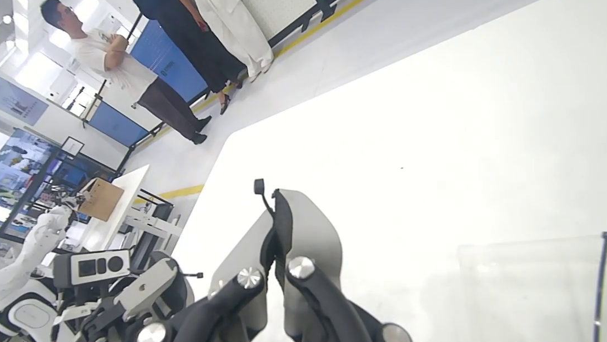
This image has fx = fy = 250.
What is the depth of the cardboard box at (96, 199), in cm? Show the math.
True size ≈ 22.7 cm
Endpoints: (89, 215), (106, 181)
Size in pixels = √((106 - 89)² + (215 - 181)²) = 38 px
Depth = focal length · true size / size in pixels = 250 · 22.7 / 38 = 149.3 cm
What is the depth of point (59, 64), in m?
3.819
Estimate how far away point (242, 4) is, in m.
2.074
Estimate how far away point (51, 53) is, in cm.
377.1
